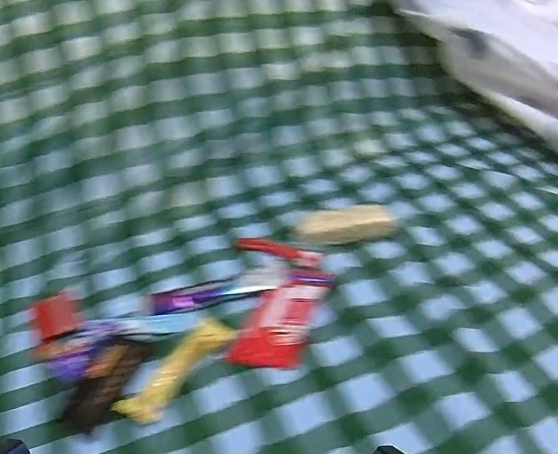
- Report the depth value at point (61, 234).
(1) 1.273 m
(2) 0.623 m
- 2
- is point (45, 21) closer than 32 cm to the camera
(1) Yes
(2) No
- 2
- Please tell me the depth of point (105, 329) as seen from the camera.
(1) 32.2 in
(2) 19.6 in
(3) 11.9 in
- 2
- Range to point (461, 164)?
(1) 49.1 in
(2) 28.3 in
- 2
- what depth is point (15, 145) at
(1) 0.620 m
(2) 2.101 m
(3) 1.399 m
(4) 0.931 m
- 1
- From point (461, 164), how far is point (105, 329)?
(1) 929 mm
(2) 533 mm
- 2
